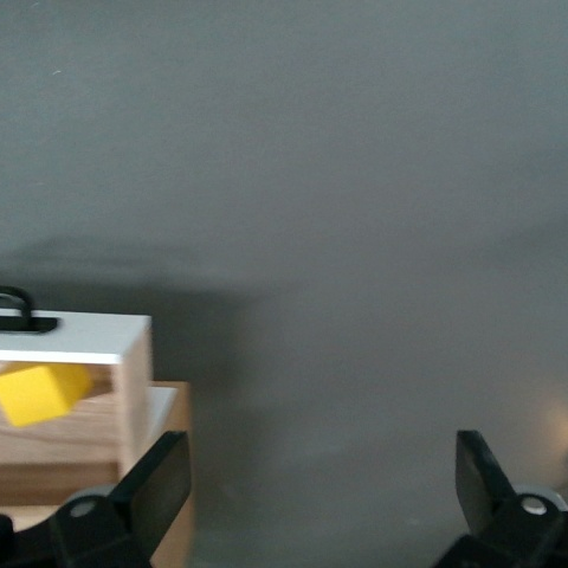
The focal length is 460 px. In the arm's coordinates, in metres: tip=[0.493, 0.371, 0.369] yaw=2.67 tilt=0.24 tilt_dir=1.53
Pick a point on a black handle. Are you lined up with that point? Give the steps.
Black handle: pixel (18, 301)
Spot straight below the gripper: (295, 228)
Error right in the image ≈ -0.231 m
Error up in the image ≈ -0.022 m
Image right, in the arm's axes = (cos(yaw), sin(yaw)) = (cos(2.67), sin(2.67)) = (-0.891, 0.454)
Image up, in the arm's axes = (-sin(yaw), cos(yaw)) = (-0.454, -0.891)
Move = error right × image right + error up × image up = -0.231 × (-0.891, 0.454) + (-0.022) × (-0.454, -0.891) = (0.216, -0.085) m
New position = tip + move = (0.493, 0.371) + (0.216, -0.085) = (0.709, 0.286) m
Length of the move = √(0.216² + (-0.085)²) = 0.232 m
Lined up (within 0.02 m)? 0.232 ≥ 0.02, so no
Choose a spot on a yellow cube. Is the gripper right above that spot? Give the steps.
Yellow cube: pixel (34, 393)
Spot straight below the gripper: (295, 228)
Error right in the image ≈ -0.229 m
Error up in the image ≈ -0.101 m
Image right, in the arm's axes = (cos(yaw), sin(yaw)) = (cos(2.67), sin(2.67)) = (-0.891, 0.454)
Image up, in the arm's axes = (-sin(yaw), cos(yaw)) = (-0.454, -0.891)
Move = error right × image right + error up × image up = -0.229 × (-0.891, 0.454) + (-0.101) × (-0.454, -0.891) = (0.250, -0.014) m
New position = tip + move = (0.493, 0.371) + (0.250, -0.014) = (0.743, 0.357) m
Length of the move = √(0.250² + (-0.014)²) = 0.250 m
Lined up (within 0.02 m)? 0.250 ≥ 0.02, so no
